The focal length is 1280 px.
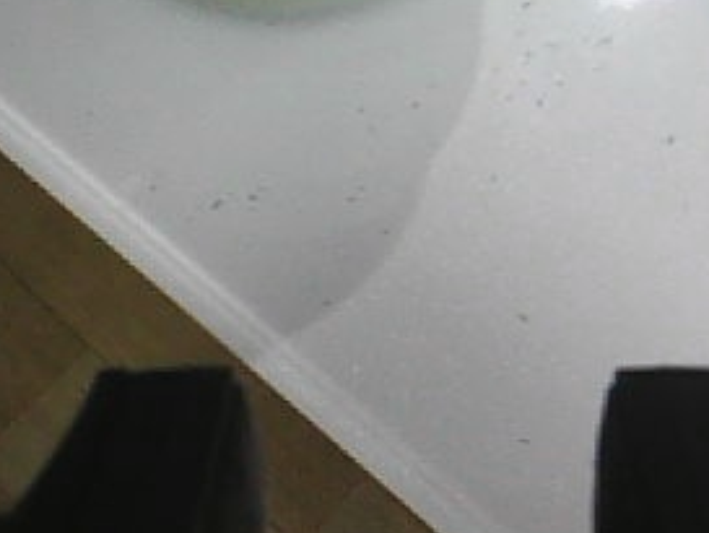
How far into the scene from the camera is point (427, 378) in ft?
1.016

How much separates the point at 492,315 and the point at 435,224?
0.089 ft

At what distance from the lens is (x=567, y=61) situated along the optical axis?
33.7 centimetres

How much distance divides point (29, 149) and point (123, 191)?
2.8 centimetres

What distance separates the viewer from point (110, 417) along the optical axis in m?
0.100

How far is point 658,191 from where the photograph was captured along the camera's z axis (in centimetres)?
32.4

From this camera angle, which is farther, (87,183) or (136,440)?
(87,183)

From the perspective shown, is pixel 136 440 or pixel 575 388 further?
pixel 575 388

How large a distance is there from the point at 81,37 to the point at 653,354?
17.0 cm

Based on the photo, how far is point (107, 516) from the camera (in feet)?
0.296

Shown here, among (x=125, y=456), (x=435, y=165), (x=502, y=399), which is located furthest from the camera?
(x=435, y=165)

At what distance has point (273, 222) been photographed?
1.062ft

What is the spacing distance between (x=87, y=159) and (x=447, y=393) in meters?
0.110

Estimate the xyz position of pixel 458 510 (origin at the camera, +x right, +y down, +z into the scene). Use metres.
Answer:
(0.024, 0.055, 0.300)

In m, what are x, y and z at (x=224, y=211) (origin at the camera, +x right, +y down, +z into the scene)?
(-0.033, -0.014, 0.325)

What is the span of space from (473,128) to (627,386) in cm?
23.2

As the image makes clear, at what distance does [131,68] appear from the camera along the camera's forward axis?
339mm

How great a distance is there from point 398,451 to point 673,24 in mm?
137

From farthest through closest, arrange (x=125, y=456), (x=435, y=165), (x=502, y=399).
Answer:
1. (x=435, y=165)
2. (x=502, y=399)
3. (x=125, y=456)

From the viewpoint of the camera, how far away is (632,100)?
33.3cm

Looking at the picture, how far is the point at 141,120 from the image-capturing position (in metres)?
0.334

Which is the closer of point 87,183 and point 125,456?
point 125,456

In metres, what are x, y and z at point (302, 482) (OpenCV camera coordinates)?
(-0.041, 0.172, 1.064)
